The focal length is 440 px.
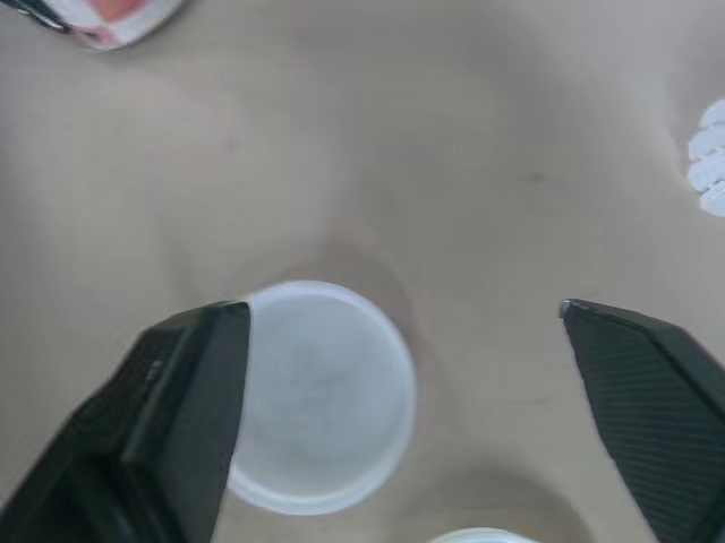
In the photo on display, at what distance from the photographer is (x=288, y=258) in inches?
5.70

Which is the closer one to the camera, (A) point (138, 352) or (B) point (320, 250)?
(A) point (138, 352)

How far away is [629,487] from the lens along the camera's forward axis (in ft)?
0.251

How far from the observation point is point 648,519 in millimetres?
71

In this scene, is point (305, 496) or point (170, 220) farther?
point (170, 220)

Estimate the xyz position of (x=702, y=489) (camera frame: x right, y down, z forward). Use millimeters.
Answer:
(47, 30, 61)

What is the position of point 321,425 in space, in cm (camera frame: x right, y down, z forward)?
(-1.2, 4.4, 12.6)

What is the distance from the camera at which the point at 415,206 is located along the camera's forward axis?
150 mm

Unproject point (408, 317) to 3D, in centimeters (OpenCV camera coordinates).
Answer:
(1.4, 1.4, 13.7)

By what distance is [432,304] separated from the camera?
139mm

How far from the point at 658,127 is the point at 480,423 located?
0.124 meters

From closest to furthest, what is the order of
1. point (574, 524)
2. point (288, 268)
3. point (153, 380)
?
point (153, 380) < point (574, 524) < point (288, 268)

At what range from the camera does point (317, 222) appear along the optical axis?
0.149 meters

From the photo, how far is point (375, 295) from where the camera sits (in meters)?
0.140

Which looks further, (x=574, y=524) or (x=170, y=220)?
(x=170, y=220)

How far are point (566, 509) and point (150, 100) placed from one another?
19.1 cm

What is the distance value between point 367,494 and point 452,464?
0.082 feet

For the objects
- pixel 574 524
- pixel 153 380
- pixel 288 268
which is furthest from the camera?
pixel 288 268

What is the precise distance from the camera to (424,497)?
0.121 metres

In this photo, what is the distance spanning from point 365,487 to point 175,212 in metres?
0.107

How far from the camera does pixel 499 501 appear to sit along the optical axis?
0.119 metres

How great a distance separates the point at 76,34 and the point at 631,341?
0.208 meters
